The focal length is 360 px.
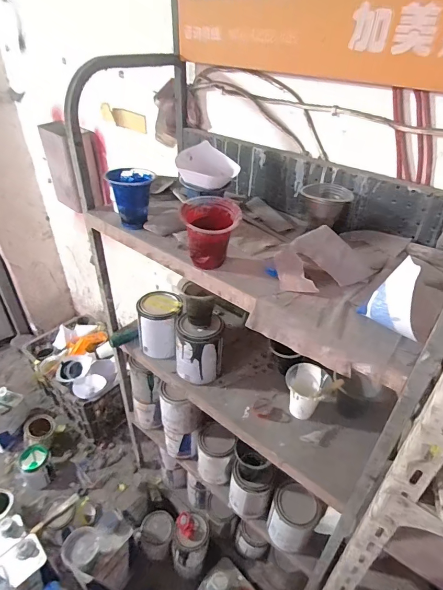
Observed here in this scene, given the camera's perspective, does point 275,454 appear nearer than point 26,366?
Yes

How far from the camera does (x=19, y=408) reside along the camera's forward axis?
1.53m

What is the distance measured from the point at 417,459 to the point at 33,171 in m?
1.78

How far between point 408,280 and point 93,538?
1.05 metres

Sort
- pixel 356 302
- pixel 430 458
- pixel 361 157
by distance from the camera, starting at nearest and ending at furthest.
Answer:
pixel 430 458, pixel 356 302, pixel 361 157

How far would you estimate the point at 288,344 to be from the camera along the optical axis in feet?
1.65

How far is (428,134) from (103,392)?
136.1 cm

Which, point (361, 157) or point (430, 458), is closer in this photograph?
point (430, 458)

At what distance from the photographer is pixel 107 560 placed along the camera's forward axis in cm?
102.7

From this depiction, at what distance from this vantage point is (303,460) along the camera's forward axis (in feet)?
2.26

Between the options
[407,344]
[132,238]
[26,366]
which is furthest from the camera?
[26,366]

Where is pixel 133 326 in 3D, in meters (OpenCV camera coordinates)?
(-0.230, 0.083, 0.952)

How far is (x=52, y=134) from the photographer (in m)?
1.21

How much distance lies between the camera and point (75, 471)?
4.786ft

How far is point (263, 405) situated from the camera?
78.7 centimetres

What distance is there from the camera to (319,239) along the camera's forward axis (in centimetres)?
52.9

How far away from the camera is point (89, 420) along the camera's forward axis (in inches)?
58.05

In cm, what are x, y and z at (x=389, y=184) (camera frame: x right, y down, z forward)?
(28.6, -18.7, 60.2)

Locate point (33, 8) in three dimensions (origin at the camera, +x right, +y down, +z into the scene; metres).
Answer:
(-0.592, -0.907, 1.161)

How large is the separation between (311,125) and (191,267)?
0.36 m

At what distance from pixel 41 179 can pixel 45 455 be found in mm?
1121

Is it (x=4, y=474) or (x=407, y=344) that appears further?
(x=4, y=474)

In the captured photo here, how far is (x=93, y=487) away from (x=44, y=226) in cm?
118.2
